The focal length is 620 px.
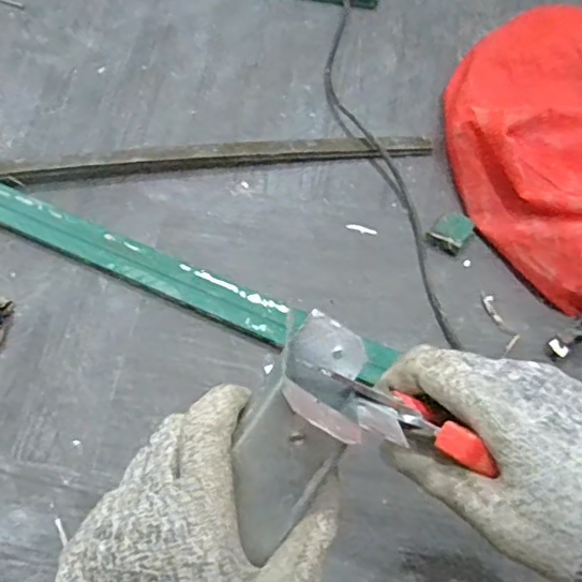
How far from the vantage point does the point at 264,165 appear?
2.256ft

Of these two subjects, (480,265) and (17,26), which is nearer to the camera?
(480,265)

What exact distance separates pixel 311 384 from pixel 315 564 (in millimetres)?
71

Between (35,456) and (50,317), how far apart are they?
5.09 inches

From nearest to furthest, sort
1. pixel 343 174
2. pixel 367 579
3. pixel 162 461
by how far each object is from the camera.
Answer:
pixel 162 461 → pixel 367 579 → pixel 343 174

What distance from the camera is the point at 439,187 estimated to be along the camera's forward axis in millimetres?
679

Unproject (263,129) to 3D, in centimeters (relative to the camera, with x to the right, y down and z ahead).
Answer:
(-3.2, -18.8, 70.5)

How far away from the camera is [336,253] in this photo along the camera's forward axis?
0.65 m

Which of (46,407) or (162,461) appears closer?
(162,461)

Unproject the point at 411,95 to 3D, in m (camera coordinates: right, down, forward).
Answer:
(0.143, -0.234, 0.724)

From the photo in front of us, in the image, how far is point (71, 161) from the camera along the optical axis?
2.155 ft

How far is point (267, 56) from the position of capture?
74.9 cm

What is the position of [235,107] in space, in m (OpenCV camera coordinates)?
(-0.066, -0.219, 0.720)

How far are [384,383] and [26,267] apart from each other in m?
0.45

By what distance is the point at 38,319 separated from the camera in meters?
0.62

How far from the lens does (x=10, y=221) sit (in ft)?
2.13

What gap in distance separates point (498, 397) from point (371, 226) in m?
0.39

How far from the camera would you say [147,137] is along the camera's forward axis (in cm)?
69.4

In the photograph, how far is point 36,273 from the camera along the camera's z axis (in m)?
0.64

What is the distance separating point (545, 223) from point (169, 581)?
509 millimetres

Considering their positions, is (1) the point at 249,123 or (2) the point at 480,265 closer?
(2) the point at 480,265

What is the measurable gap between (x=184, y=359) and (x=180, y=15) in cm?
45.4

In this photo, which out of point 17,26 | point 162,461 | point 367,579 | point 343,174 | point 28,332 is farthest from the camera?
point 17,26
